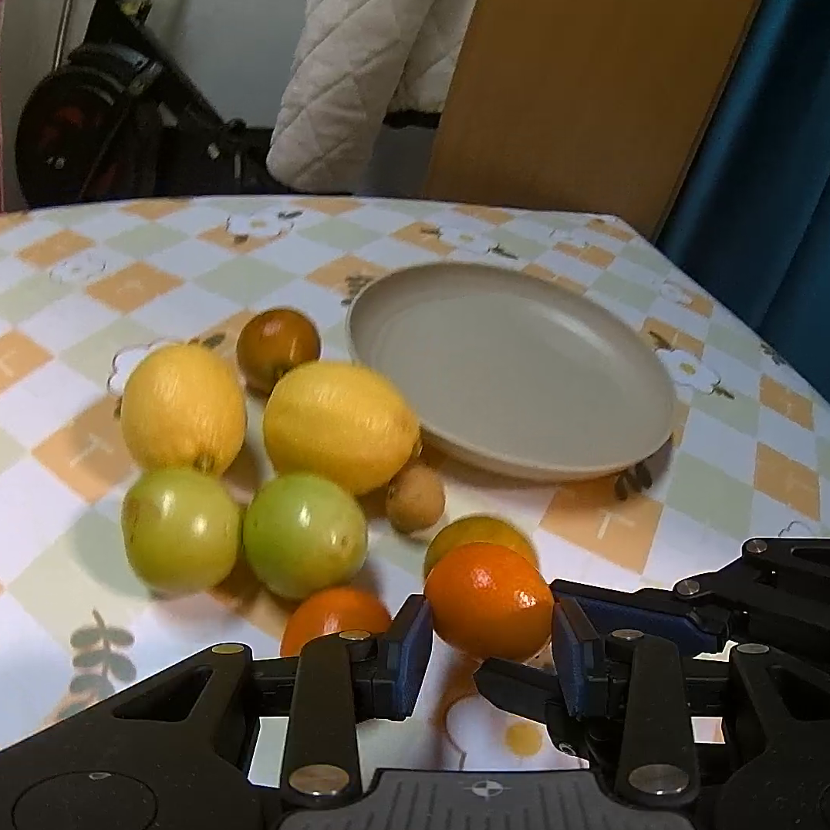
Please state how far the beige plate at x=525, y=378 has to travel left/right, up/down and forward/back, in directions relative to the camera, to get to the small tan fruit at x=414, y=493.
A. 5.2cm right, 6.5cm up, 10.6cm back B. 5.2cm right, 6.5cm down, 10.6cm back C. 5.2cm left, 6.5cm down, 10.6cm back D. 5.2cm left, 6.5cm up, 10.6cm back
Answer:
C
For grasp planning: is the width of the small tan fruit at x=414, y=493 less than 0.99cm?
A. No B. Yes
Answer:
A
